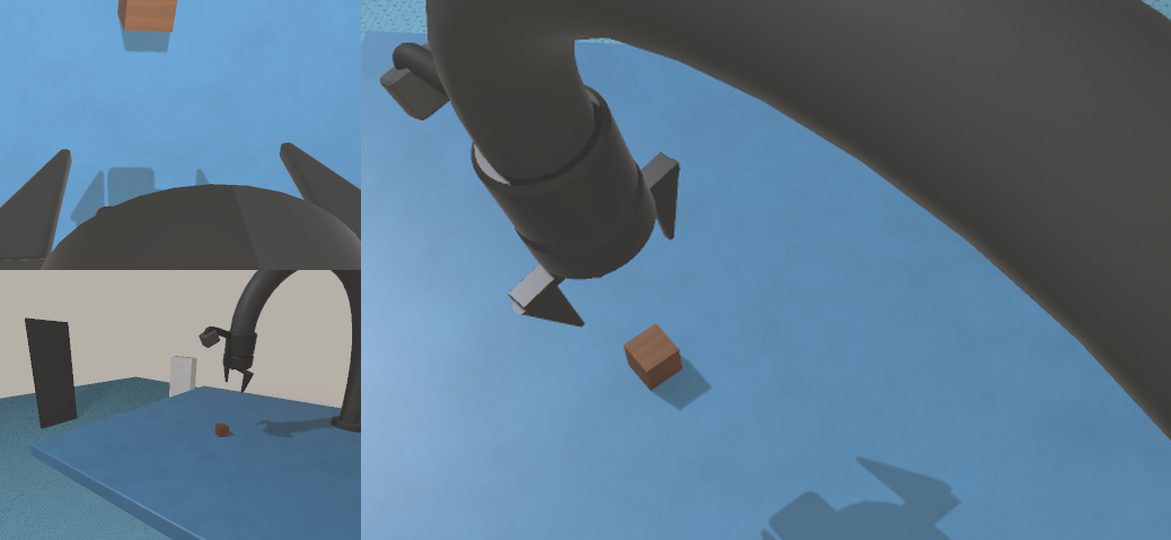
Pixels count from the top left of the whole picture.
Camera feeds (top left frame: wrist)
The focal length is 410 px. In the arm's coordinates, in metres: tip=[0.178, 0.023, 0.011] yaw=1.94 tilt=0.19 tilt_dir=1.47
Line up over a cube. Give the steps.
Cube: at (147, 0)
Going straight down, the gripper lands at: (125, 28)
Error right in the image ≈ 0.012 m
Error up in the image ≈ 0.014 m
Image right, in the arm's axes = (cos(yaw), sin(yaw)) = (cos(1.94), sin(1.94)) = (-0.361, 0.933)
Image up, in the arm's axes = (-sin(yaw), cos(yaw)) = (-0.933, -0.361)
Move = error right · image right + error up · image up = 0.012 · (-0.361, 0.933) + 0.014 · (-0.933, -0.361) = (-0.017, 0.006) m
Target = tip + move = (0.178, 0.023) + (-0.017, 0.006) = (0.161, 0.029) m
Distance to move = √((-0.017)² + 0.006²) = 0.018 m
Lined up to begin with (within 0.02 m)? 0.018 < 0.02, so yes
